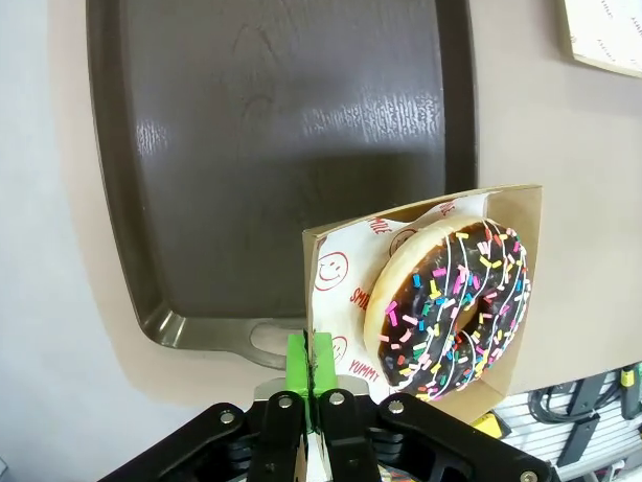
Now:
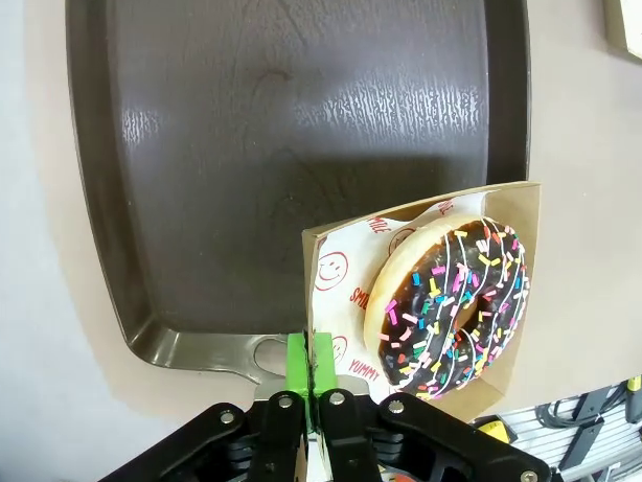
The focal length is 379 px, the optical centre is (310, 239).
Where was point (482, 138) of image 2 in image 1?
[439, 145]
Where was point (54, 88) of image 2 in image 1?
[79, 109]
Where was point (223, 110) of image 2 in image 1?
[219, 128]
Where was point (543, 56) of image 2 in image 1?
[494, 69]
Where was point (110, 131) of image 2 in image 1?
[127, 146]
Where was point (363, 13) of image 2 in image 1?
[332, 43]
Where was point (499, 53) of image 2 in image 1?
[451, 70]
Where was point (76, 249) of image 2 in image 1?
[98, 246]
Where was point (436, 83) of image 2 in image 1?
[395, 100]
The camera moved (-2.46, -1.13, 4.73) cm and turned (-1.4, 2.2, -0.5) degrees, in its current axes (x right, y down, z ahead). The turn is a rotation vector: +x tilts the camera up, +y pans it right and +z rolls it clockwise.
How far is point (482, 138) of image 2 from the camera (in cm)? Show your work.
Match in image 1: (439, 145)
Lens distortion: too large to triangulate
Estimated depth ~ 22.2 cm
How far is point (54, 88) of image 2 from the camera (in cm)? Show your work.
Match in image 1: (79, 109)
Lens distortion: too large to triangulate
Estimated depth ~ 22.3 cm
